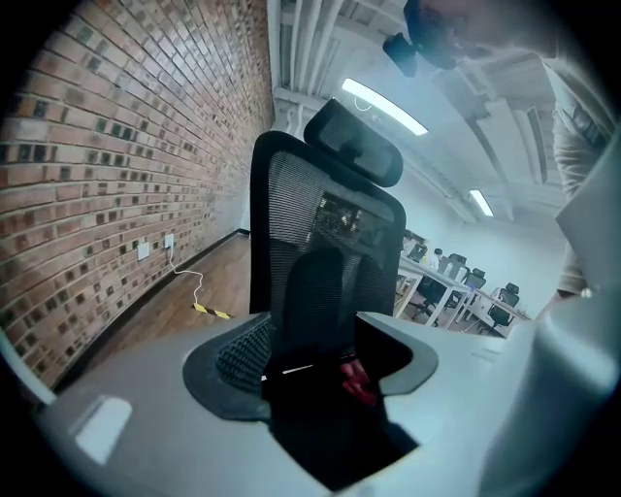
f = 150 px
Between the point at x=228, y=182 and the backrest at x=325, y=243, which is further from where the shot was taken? The point at x=228, y=182.
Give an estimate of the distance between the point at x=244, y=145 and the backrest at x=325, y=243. 1.91 meters.
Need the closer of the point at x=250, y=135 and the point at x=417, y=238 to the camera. The point at x=250, y=135.
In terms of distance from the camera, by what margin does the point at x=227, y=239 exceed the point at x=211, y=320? 1.30 meters.
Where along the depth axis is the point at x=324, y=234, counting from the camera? 0.31 meters.
